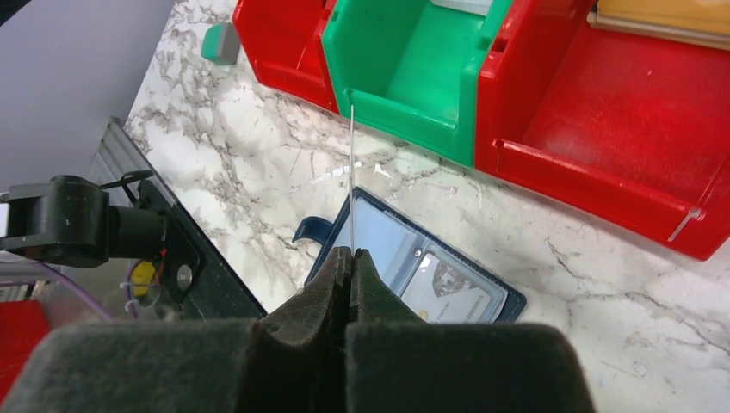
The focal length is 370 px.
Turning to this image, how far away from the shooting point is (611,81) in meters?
0.220

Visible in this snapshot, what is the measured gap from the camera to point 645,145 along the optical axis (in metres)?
0.207

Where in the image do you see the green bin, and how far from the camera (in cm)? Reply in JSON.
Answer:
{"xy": [405, 129], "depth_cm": 25.7}

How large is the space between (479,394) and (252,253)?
0.378 metres

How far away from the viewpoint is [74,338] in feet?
0.107

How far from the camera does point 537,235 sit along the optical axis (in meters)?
0.234

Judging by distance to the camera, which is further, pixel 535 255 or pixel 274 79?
pixel 274 79

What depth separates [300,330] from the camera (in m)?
0.069

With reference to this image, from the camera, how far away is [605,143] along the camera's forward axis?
0.218 m

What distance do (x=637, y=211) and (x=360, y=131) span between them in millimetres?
212

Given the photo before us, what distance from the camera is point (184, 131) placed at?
0.493m

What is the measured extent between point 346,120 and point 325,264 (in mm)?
234

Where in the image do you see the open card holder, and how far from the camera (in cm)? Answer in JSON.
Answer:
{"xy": [379, 234], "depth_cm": 29.2}

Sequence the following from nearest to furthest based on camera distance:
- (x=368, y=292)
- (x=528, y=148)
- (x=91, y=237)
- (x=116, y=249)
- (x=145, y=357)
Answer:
(x=145, y=357) → (x=368, y=292) → (x=528, y=148) → (x=91, y=237) → (x=116, y=249)

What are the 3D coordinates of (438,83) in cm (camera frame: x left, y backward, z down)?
(-5.5, -28.6, -9.6)

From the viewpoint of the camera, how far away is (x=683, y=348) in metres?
0.188

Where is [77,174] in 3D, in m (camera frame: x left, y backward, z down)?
(0.505, -0.645, -0.060)

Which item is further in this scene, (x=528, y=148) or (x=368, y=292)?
(x=528, y=148)

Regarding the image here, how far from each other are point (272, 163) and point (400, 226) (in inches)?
6.64

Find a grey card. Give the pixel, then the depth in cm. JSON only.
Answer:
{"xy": [352, 172], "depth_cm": 32.2}
